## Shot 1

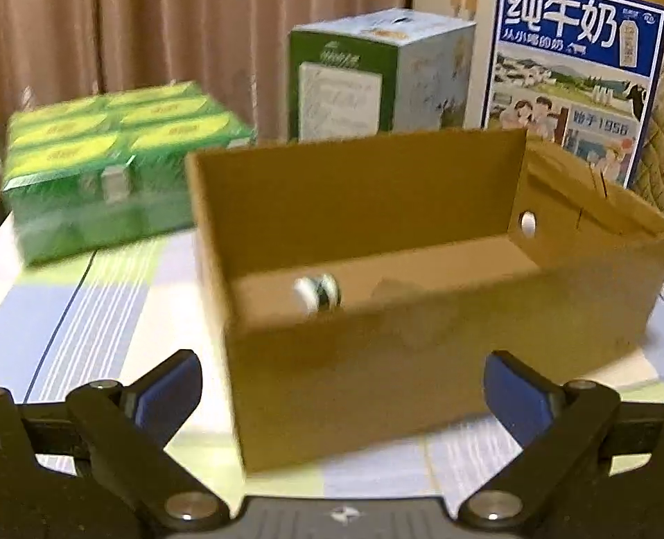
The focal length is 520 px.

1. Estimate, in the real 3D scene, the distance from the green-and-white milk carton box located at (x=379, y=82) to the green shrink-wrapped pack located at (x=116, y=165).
~0.268 metres
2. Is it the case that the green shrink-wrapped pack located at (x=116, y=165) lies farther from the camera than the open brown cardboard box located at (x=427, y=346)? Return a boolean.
true
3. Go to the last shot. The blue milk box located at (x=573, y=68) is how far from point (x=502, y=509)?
~0.650 metres
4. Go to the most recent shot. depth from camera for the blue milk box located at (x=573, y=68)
~0.571 metres
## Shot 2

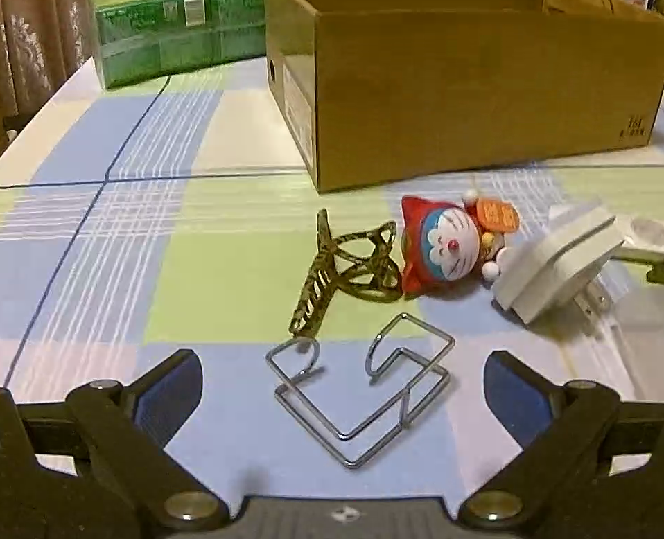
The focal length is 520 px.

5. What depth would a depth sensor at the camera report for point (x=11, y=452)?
~0.068 metres
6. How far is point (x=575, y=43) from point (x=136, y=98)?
~0.435 metres
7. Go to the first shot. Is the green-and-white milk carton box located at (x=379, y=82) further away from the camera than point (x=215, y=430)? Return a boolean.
true
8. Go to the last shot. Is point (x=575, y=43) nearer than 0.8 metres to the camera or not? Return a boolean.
true
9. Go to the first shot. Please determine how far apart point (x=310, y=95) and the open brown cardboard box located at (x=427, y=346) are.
~0.339 metres
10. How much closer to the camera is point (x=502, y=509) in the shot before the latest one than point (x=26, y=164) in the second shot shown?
0.346 metres
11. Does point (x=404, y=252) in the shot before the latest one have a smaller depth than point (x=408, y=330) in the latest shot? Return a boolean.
false
